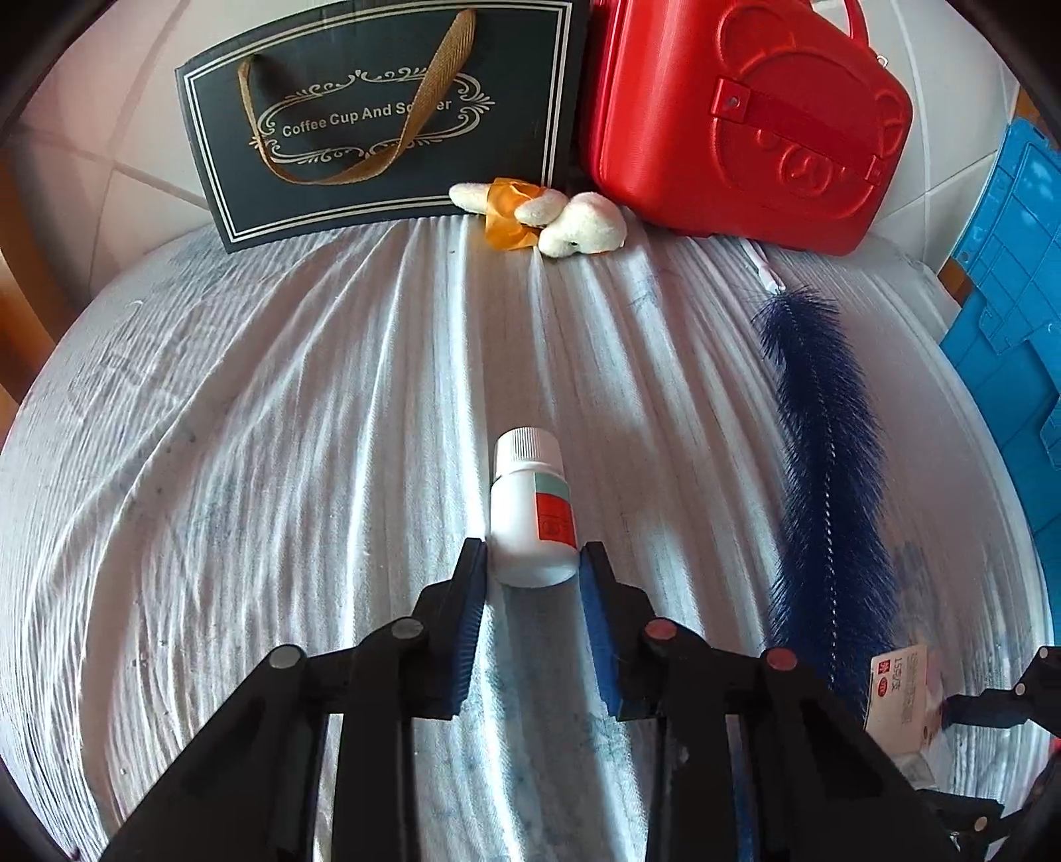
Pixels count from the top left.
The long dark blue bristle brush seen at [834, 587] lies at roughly 13.5 centimeters from the camera.
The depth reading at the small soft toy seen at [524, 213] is 20.7 centimeters.
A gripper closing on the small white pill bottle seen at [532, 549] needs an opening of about 2.5 centimeters.
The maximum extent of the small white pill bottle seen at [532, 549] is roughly 5.3 centimeters.
